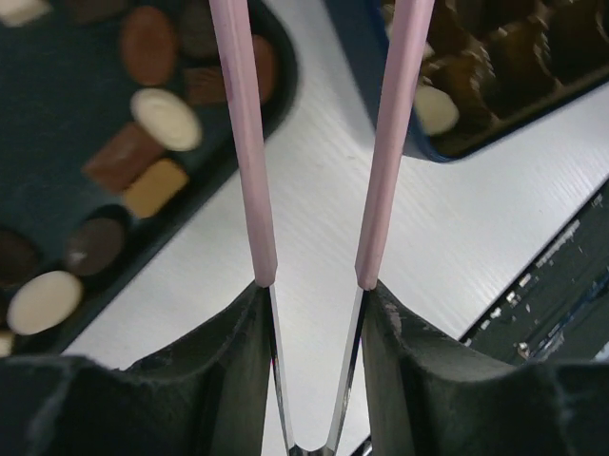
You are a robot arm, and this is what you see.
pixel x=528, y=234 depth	30.0cm
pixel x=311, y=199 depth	25.8cm
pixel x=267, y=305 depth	12.1cm
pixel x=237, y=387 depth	7.9cm
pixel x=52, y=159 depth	22.3cm
